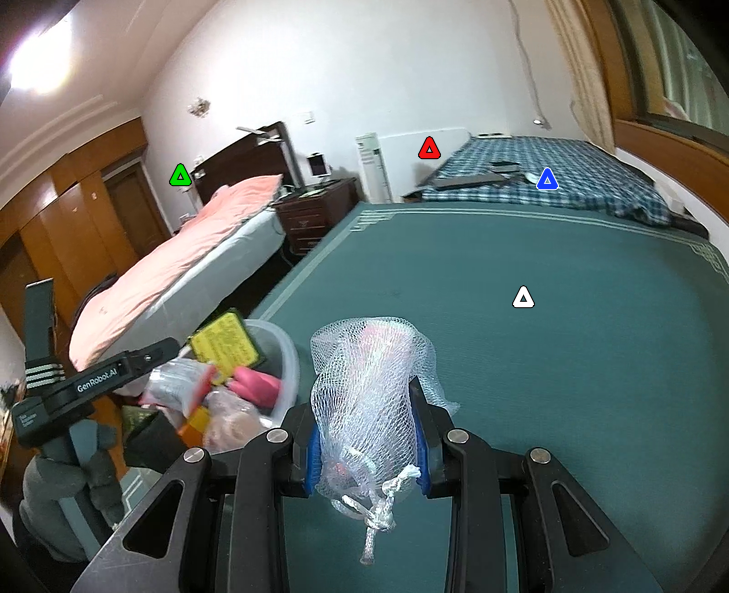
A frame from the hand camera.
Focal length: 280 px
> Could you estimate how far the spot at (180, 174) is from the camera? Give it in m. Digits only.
2.764
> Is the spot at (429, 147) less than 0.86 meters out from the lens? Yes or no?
No
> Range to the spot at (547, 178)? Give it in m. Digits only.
0.459
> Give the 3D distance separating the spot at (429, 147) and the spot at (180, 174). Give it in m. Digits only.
3.203
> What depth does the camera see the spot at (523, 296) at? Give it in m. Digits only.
0.259
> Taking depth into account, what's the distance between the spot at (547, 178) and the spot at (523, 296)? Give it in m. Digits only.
0.402
